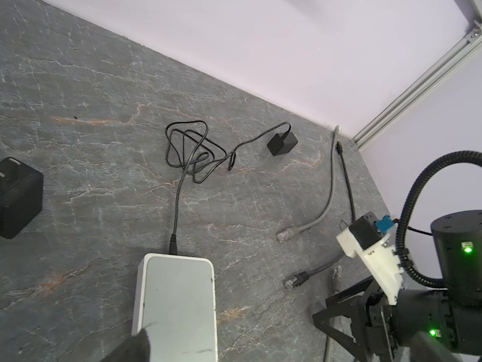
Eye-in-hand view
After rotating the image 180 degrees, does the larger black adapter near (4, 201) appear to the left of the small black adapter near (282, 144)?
No
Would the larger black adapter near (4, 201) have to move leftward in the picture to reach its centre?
No
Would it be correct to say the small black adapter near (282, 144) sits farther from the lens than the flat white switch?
Yes
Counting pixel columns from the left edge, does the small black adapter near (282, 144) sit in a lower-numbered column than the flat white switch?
No
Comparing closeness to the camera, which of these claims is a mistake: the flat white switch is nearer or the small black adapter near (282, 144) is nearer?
The small black adapter is nearer
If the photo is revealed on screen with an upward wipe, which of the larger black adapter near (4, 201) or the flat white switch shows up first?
The flat white switch
